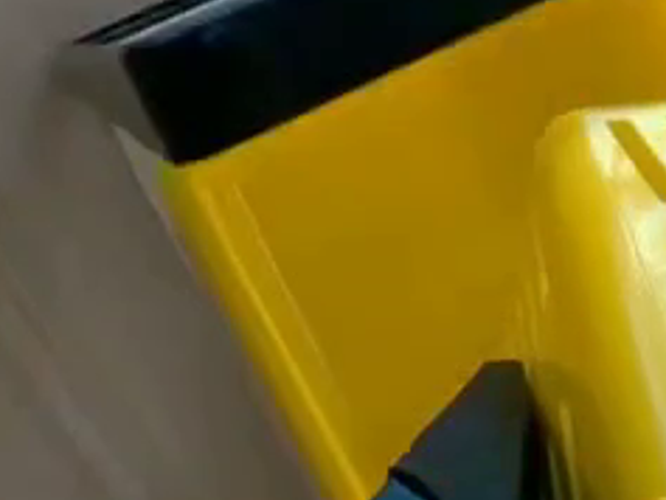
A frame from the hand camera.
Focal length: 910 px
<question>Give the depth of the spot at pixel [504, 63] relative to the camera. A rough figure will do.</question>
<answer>Maybe 23 centimetres.</answer>
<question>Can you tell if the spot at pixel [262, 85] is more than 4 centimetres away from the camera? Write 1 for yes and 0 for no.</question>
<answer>1</answer>
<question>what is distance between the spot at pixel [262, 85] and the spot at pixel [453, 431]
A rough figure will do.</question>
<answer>Straight line: 4 centimetres.</answer>
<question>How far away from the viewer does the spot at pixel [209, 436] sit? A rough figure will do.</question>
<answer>27 centimetres or so.</answer>
